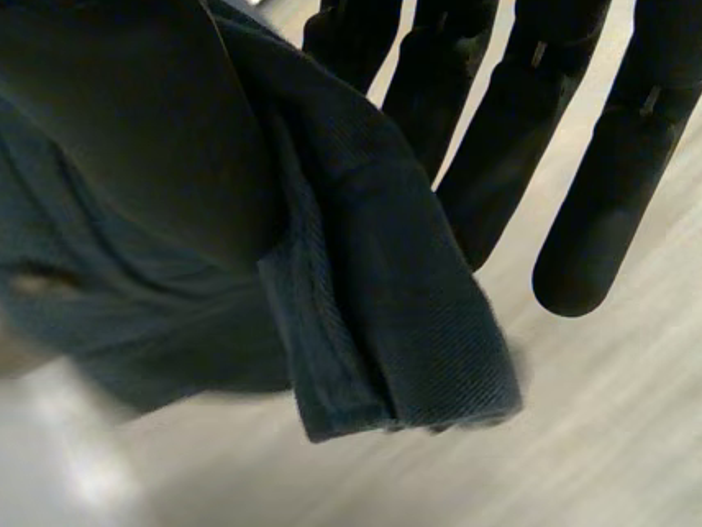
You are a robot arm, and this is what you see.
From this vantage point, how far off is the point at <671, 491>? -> approximately 48.7 cm
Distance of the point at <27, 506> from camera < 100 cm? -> yes
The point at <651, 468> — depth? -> approximately 49.8 cm
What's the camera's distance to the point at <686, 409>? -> approximately 50.8 cm
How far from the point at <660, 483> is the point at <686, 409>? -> approximately 6.4 cm
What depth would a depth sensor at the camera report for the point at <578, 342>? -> approximately 55.9 cm
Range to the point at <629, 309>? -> approximately 55.6 cm
